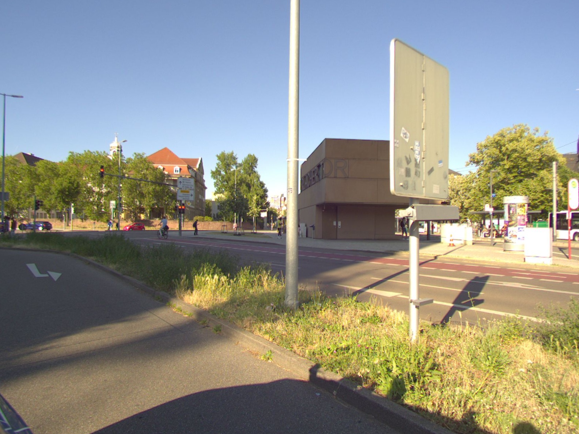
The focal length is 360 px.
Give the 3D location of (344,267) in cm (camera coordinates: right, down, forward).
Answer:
(191, 171, 1278)

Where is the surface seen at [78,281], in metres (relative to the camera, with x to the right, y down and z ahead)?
(-5.39, 1.59, 9.20)

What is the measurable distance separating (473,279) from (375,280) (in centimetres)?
264

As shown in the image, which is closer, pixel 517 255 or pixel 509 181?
pixel 517 255

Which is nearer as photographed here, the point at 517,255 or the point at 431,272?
the point at 431,272

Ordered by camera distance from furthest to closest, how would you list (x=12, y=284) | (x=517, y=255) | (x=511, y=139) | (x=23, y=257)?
(x=511, y=139), (x=517, y=255), (x=23, y=257), (x=12, y=284)

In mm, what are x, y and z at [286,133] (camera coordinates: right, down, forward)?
(-47, -1276, 5712)

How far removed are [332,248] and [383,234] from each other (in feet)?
33.6

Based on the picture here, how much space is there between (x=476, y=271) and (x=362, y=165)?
17.0 m

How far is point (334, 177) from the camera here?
2724cm

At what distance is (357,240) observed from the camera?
101ft

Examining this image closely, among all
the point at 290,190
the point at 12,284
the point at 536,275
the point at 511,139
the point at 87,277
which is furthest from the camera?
the point at 511,139

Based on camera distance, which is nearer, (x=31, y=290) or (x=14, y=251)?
(x=31, y=290)

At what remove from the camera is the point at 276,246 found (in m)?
25.3

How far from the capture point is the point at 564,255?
1800 cm

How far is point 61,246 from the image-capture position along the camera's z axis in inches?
726

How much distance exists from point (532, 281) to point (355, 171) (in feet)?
60.9

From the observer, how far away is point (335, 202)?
89.1ft

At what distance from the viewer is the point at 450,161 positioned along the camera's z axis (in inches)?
176

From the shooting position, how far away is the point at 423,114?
4.06 m

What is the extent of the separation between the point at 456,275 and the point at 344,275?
318 centimetres

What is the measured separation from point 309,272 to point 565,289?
6.41 metres

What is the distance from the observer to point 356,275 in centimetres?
1075
